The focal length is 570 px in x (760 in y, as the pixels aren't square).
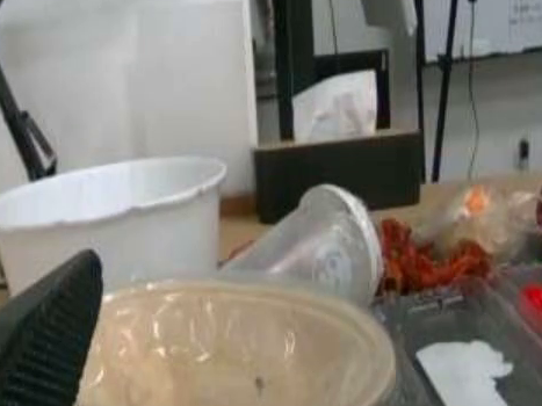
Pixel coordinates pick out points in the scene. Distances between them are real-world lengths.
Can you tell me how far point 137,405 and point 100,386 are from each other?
0.075ft

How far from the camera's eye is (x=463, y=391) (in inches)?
13.82

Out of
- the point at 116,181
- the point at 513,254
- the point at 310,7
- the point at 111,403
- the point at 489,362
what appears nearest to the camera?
the point at 111,403

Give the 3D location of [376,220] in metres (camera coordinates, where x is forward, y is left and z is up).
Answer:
(0.725, -0.139, -0.018)

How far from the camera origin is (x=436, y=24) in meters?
2.58

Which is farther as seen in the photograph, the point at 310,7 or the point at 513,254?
the point at 310,7

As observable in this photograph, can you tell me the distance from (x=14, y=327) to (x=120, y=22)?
0.77 m

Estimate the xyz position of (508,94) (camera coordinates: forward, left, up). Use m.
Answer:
(2.909, -1.252, 0.423)

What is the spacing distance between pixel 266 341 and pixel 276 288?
2.6 cm

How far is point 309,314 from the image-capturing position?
0.33 metres

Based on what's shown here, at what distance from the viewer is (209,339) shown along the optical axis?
349 millimetres

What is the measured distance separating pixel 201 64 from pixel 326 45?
2.04m

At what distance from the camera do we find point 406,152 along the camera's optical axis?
29.52 inches

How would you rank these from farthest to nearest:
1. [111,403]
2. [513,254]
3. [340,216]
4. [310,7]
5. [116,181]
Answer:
[310,7], [116,181], [513,254], [340,216], [111,403]

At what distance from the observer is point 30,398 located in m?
0.09

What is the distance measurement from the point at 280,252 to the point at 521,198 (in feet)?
0.87

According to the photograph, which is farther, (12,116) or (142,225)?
(12,116)

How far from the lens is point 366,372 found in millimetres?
266

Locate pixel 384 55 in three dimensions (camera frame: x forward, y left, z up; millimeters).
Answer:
(2736, -564, 538)

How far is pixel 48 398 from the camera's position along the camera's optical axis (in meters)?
0.09

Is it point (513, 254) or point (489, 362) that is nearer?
point (489, 362)

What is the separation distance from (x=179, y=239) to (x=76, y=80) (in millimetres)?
428

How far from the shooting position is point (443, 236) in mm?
550
